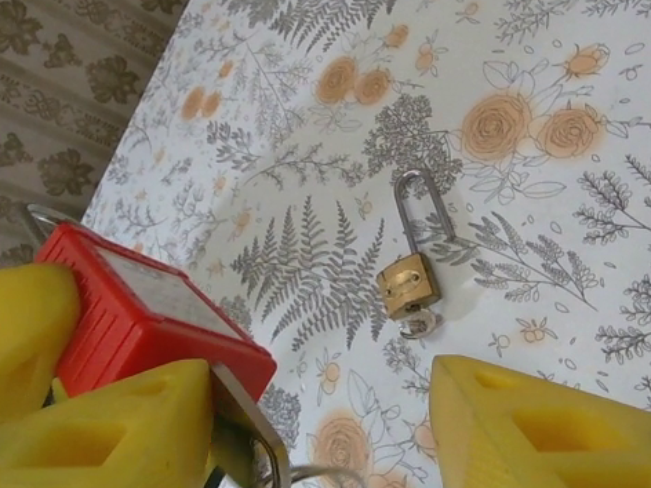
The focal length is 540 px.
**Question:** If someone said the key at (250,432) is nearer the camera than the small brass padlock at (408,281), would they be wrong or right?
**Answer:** right

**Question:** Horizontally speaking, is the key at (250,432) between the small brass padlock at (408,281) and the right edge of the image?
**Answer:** no

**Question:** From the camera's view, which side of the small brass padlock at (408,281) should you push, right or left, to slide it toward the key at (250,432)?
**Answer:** right

